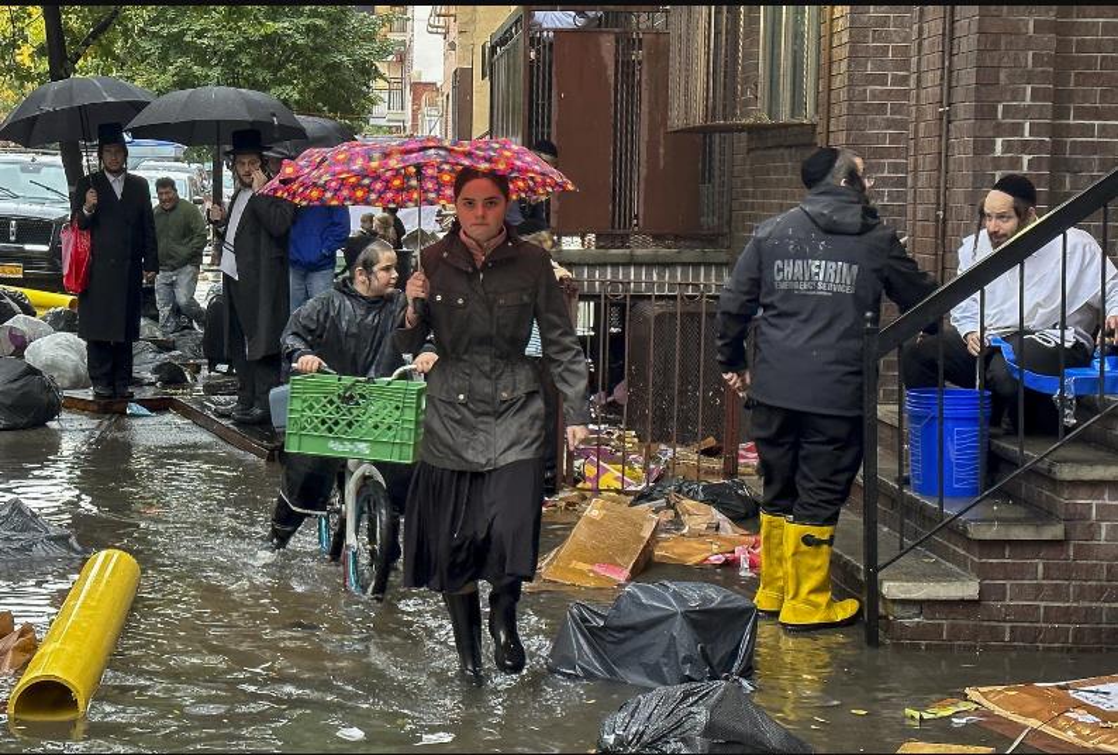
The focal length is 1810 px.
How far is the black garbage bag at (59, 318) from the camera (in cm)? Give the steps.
Opposite edges: (42, 320), (77, 320)
Physical size ≈ 35.6 cm
Size in the image = 77 − 42 = 35 px
Distance = focal length × physical size ÷ size in the image = 1810 × 35.6 ÷ 35 = 1841.0 cm
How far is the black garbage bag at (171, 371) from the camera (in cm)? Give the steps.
Opposite edges: (152, 373), (186, 373)
Physical size ≈ 30.6 cm
Size in the image = 186 − 152 = 34 px
Distance = focal length × physical size ÷ size in the image = 1810 × 30.6 ÷ 34 = 1629.0 cm
